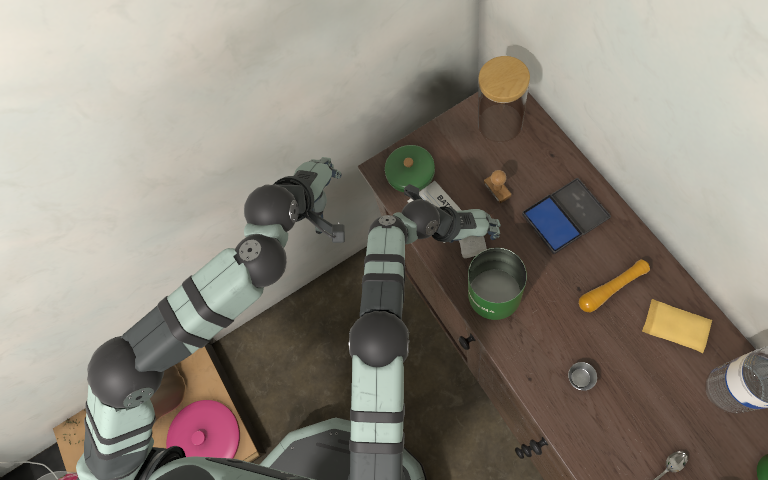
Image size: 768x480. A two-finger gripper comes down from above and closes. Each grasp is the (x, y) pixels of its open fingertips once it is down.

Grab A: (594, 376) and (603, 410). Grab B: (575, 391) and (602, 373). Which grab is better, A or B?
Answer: B

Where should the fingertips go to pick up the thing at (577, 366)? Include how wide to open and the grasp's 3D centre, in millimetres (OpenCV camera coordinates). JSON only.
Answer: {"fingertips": [[580, 360], [588, 393]], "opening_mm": 62, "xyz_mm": [380, 259, 1177]}

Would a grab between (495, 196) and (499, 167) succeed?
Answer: Yes

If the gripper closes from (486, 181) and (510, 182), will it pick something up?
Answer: Yes

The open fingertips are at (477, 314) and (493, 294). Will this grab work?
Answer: Yes

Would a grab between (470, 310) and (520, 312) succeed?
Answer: No

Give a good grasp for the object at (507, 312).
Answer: [[470, 300], [519, 304]]

